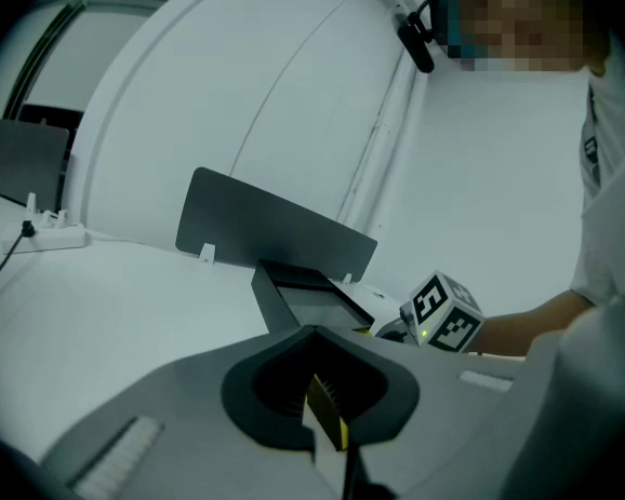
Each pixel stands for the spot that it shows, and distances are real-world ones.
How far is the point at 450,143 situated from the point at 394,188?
1.883 feet

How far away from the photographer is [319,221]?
1.905 feet

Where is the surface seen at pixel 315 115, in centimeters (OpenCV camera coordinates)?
(1.1, -55.0, 54.7)

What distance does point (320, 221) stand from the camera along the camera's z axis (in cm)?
58.4

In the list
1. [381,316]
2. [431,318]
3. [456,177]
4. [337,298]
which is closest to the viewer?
[431,318]

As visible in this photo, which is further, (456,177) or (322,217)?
(456,177)

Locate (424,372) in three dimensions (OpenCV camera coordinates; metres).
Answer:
(0.039, 0.043, 0.043)

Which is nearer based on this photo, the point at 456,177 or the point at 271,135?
the point at 271,135

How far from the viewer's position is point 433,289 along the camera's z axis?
177 mm

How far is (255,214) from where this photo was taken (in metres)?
0.46

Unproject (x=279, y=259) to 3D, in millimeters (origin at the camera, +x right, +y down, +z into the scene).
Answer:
(-115, 34, 561)

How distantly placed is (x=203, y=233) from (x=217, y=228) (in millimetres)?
42

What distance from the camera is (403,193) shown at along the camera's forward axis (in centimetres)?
97.2

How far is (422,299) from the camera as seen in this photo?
19.0 centimetres

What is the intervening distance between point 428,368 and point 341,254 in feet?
2.17

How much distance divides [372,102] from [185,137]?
2.890 feet

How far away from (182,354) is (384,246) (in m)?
1.08

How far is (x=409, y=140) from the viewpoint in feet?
2.54

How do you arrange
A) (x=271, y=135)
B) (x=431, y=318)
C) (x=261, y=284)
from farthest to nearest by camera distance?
1. (x=271, y=135)
2. (x=261, y=284)
3. (x=431, y=318)

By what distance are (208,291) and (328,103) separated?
32.07 inches

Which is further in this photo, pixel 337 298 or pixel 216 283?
pixel 337 298

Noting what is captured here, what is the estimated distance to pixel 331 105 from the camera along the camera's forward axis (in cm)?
56.1

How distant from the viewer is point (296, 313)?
0.931 feet
